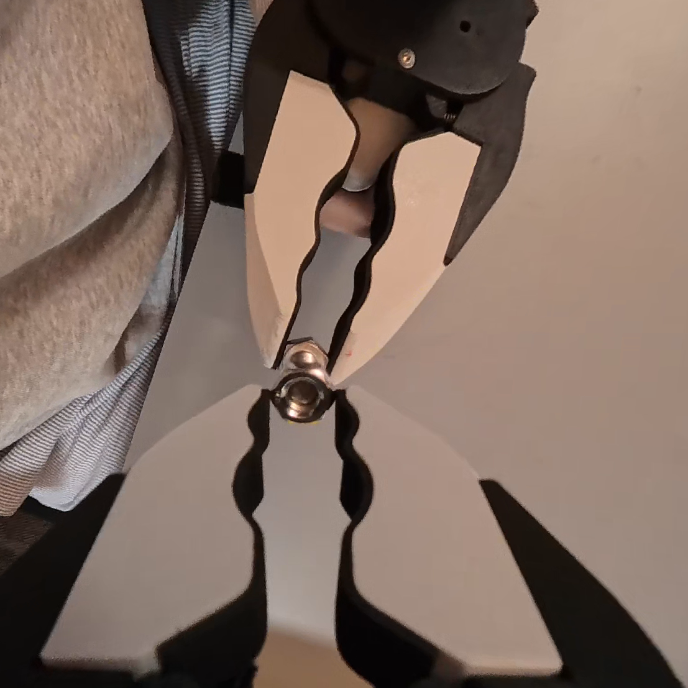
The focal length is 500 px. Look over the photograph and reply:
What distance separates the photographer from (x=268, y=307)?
0.169m

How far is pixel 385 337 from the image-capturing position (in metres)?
0.176

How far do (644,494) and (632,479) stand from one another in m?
0.014

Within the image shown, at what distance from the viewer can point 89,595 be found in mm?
64

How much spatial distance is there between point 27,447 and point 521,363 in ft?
1.116

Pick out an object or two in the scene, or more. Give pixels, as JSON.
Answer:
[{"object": "nut", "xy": [302, 359]}]

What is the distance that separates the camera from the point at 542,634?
65 millimetres

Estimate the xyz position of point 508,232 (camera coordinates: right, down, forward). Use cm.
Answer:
(9.6, -6.0, 31.8)

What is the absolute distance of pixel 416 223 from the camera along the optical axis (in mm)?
179

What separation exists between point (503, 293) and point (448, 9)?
0.556ft

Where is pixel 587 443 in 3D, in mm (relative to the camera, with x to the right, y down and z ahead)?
(158, 69, 333)

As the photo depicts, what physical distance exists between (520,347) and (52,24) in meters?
0.290

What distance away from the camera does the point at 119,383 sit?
13.55 inches

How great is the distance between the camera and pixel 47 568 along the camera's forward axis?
0.223 ft

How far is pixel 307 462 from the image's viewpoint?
316mm
